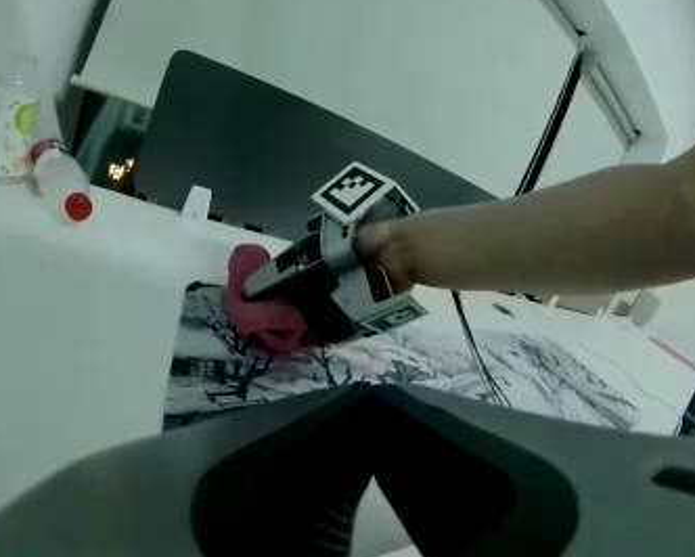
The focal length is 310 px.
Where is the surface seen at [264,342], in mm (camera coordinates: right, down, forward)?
(-80, 62, 305)

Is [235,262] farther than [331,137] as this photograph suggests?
No

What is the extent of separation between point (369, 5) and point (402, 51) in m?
0.135

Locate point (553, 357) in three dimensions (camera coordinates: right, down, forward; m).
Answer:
(0.437, 0.181, 0.600)

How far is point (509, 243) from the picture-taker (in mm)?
216

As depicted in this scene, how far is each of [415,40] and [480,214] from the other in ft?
2.145

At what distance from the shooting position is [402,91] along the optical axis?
68.1 centimetres

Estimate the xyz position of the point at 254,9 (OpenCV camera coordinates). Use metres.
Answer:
(-0.198, -0.524, 0.485)

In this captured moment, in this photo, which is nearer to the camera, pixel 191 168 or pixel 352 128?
pixel 191 168

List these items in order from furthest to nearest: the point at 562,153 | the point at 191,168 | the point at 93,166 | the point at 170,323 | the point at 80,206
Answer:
the point at 562,153
the point at 93,166
the point at 191,168
the point at 80,206
the point at 170,323

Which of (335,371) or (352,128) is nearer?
(335,371)

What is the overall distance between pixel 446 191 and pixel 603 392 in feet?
1.771

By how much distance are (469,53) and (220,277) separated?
0.829 meters

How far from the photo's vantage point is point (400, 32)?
1.974 ft

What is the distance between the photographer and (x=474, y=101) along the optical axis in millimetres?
764

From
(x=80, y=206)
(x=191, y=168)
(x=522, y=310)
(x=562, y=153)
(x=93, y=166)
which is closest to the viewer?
(x=80, y=206)

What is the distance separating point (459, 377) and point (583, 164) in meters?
1.372

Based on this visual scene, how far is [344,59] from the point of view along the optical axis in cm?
59.8

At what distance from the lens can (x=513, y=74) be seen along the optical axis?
75.9 centimetres

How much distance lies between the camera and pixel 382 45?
605 millimetres

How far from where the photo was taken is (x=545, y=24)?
2.307 ft

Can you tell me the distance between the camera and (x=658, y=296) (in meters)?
1.908

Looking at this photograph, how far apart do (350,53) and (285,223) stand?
41.4cm
